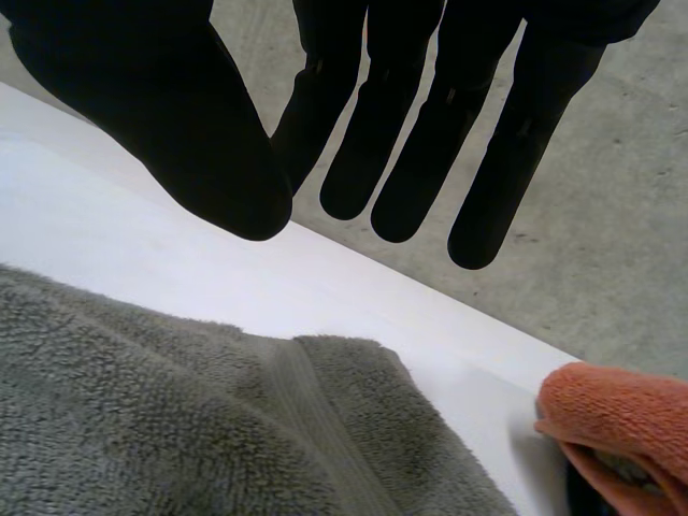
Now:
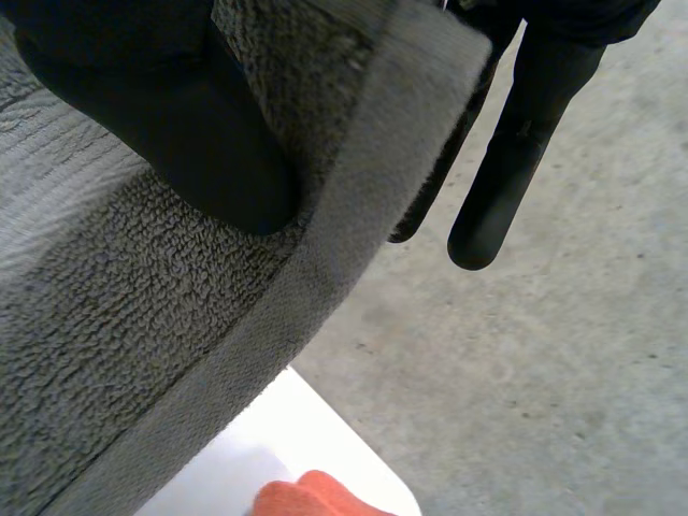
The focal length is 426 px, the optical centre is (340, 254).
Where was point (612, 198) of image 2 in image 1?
out of view
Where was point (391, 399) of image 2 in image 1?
[579, 287]
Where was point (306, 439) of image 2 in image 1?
[507, 355]
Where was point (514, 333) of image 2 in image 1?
out of view
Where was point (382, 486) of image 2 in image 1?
hidden
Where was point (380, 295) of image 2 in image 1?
hidden
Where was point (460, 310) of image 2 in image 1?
[636, 143]
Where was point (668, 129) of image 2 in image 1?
out of view
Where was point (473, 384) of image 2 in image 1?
[684, 230]
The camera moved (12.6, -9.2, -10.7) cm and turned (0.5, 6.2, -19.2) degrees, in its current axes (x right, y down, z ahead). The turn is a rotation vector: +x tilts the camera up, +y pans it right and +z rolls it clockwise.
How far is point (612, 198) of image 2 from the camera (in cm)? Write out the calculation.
Match in image 1: out of view, so can't triangulate
Depth by eye ~ 54.8 cm
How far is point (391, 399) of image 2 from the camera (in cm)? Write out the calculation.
Match in image 1: (579, 287)
Lens distortion: small
Corrected for the turn = (579, 287) rotated by (-0.5, -6.2, 19.2) degrees = (500, 355)
Parallax in x = 500 - 391 = 109 px
Pixels from centre = 500 - 340 = 160 px
Depth = (focal length * move right - pixels from centre * move ahead) / parallax = (426 * 12.6 - 160 * (-10.7)) / 109 = (5367.6 - (-1712)) / 109 = 7079.6 / 109 = 65.0 cm
